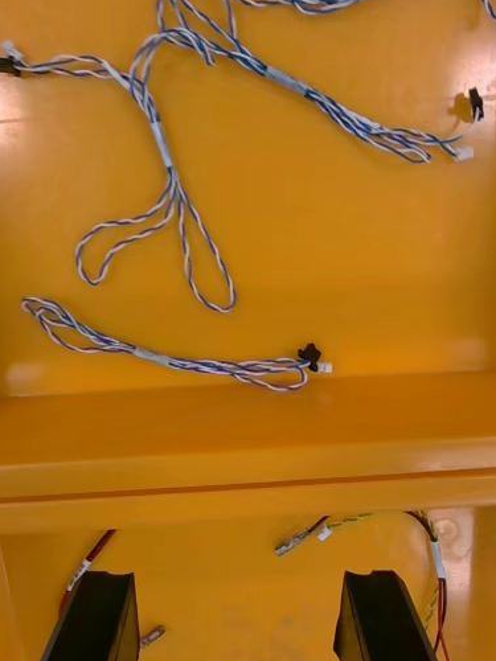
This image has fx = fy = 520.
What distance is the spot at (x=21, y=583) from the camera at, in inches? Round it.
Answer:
12 inches
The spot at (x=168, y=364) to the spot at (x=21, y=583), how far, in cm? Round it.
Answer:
16 centimeters
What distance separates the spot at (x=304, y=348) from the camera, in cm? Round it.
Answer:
27 centimeters
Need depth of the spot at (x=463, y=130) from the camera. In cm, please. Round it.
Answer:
24 centimeters
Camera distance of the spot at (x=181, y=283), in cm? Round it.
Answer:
26 centimeters
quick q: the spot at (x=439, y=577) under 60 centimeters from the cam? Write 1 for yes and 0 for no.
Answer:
1
